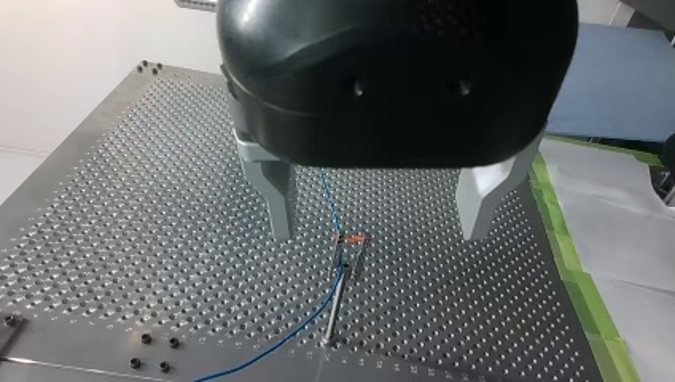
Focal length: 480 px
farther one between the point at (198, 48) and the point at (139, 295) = the point at (198, 48)
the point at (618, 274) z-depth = 29 in
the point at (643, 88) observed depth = 47 in
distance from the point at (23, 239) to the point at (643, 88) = 52 in
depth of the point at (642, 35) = 53 in
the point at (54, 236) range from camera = 24 in
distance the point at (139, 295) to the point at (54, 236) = 6 in
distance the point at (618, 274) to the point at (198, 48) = 52 in
